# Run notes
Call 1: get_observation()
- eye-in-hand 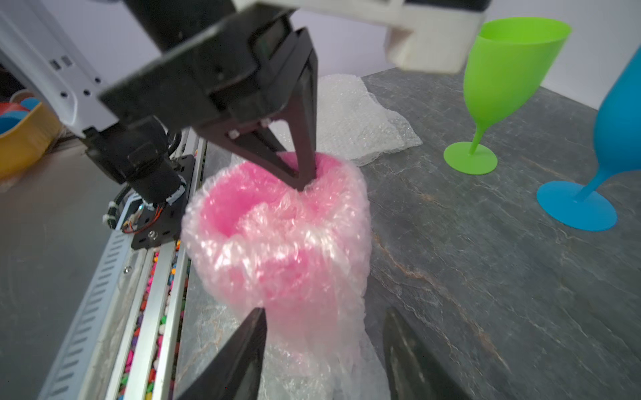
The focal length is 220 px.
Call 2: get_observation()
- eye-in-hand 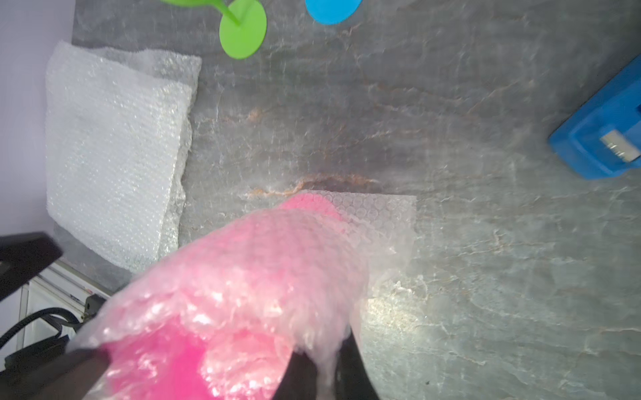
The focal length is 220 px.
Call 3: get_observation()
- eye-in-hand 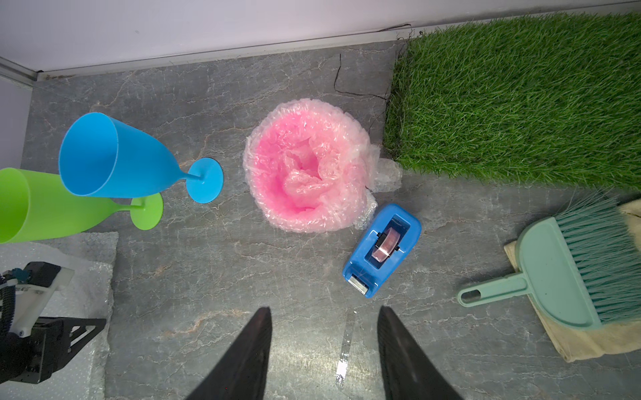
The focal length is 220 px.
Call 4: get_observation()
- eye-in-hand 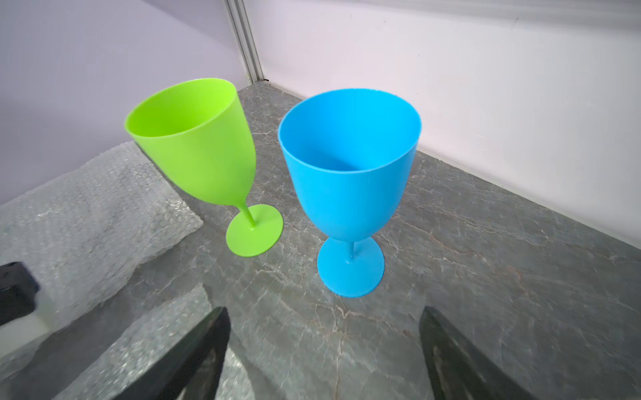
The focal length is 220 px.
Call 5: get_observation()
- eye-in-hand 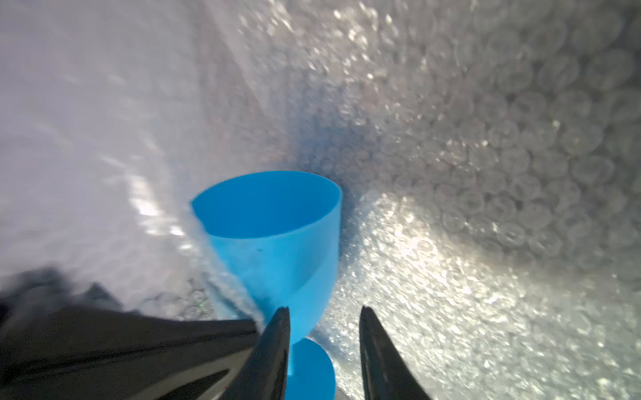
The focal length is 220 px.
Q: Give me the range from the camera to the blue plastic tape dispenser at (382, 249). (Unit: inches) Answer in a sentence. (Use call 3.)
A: I'd estimate 10.4 inches.
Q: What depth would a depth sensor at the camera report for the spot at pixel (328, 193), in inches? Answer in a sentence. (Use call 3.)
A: I'd say 6.9 inches.
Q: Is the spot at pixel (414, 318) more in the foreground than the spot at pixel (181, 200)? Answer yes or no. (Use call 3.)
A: yes
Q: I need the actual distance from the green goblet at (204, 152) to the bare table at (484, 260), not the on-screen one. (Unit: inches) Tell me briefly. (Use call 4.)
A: Straight line: 11.3 inches.
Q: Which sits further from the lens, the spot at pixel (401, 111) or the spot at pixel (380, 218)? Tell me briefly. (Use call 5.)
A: The spot at pixel (380, 218), I'd say.
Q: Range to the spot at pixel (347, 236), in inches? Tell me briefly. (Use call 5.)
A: Roughly 6.2 inches from the viewpoint.
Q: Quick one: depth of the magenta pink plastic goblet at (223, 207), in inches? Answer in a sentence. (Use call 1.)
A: The magenta pink plastic goblet at (223, 207) sits about 5.1 inches away.
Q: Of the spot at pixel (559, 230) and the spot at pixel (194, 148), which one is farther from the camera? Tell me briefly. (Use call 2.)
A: The spot at pixel (194, 148), by depth.
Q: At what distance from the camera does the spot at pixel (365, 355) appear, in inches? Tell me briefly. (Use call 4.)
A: 7.9 inches or so.
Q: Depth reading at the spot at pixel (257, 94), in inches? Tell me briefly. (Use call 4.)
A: Looks like 21.4 inches.
